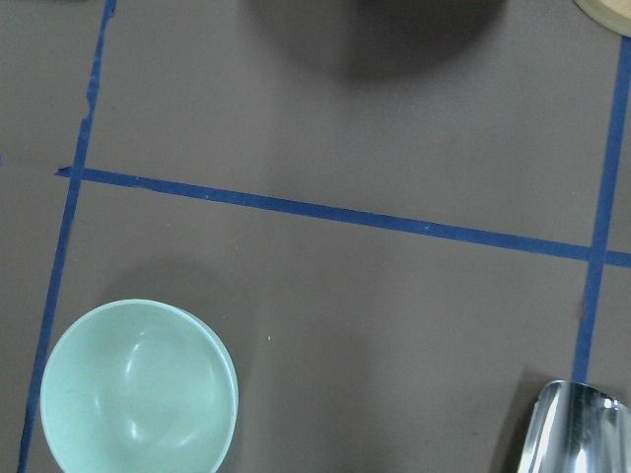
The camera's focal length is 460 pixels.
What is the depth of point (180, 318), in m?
0.337
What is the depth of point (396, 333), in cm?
33.4
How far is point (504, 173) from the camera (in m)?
0.330
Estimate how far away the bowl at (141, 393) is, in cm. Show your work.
Real span ~ 13.9 cm
Edges: (41, 386), (237, 386)
Span in the image = 237 - 41 = 196 px
Depth = focal length * real span / span in the image = 460 * 13.9 / 196 = 32.6 cm
